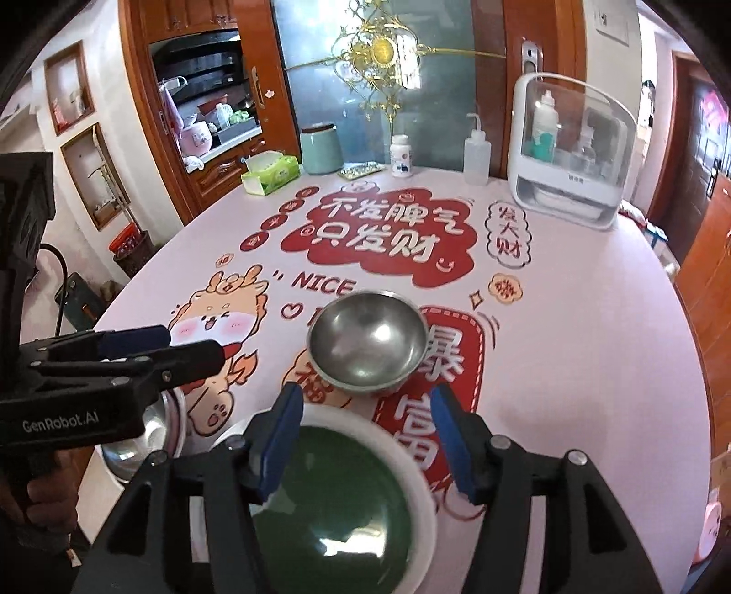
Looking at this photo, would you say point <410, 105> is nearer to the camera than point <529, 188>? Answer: nope
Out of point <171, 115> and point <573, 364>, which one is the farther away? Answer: Looks like point <171, 115>.
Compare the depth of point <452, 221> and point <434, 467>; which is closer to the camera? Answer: The nearer one is point <434, 467>.
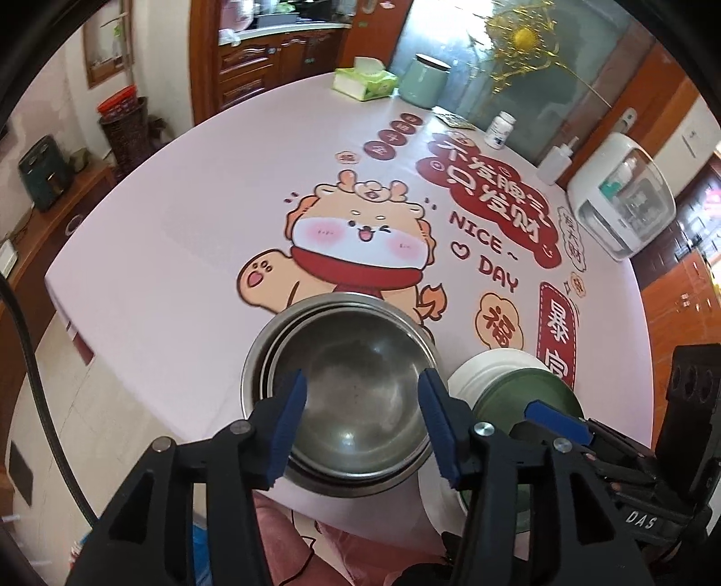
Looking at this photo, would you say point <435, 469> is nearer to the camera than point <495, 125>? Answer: yep
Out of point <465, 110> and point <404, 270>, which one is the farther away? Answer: Looks like point <465, 110>.
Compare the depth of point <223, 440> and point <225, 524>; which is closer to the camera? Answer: The nearer one is point <225, 524>.
